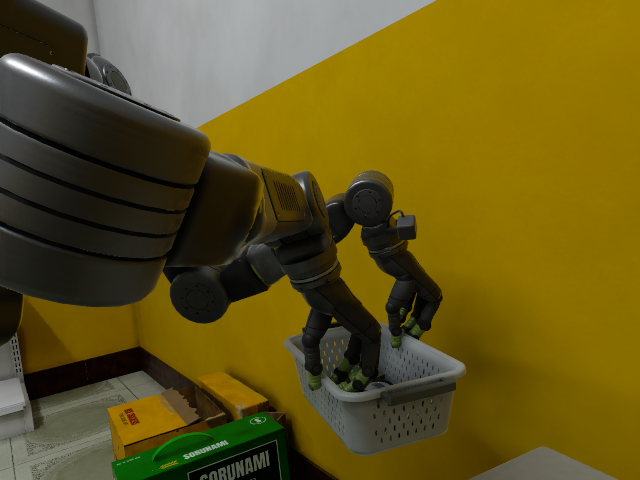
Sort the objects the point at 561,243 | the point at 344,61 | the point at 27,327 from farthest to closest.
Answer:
the point at 27,327 > the point at 344,61 > the point at 561,243

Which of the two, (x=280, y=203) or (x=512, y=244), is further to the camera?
(x=512, y=244)

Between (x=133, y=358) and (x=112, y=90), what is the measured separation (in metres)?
2.706

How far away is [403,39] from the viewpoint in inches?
32.71

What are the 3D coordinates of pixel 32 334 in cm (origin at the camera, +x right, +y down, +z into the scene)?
(-140.2, 46.1, 239.0)

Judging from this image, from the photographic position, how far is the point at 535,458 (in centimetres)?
57.6

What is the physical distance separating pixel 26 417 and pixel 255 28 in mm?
1788

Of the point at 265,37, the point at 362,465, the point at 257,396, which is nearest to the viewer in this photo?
the point at 362,465

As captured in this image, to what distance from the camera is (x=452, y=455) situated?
86.3 centimetres

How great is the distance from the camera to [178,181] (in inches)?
8.63

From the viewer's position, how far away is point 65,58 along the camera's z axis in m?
0.560

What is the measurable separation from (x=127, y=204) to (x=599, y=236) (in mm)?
588

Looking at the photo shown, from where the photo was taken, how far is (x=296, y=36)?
1.088 m

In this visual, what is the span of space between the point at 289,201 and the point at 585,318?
451mm

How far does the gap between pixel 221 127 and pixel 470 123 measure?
908 millimetres

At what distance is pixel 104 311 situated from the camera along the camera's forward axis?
2.575 meters

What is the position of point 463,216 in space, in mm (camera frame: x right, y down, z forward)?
(227, -37, 776)

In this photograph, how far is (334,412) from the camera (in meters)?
0.602

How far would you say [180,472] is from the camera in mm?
1087

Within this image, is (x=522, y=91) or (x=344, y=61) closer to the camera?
(x=522, y=91)

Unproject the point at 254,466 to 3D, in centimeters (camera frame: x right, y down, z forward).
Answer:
(-15.7, 54.4, 117.8)

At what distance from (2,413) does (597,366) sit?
6.951 feet

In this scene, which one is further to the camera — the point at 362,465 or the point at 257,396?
the point at 257,396
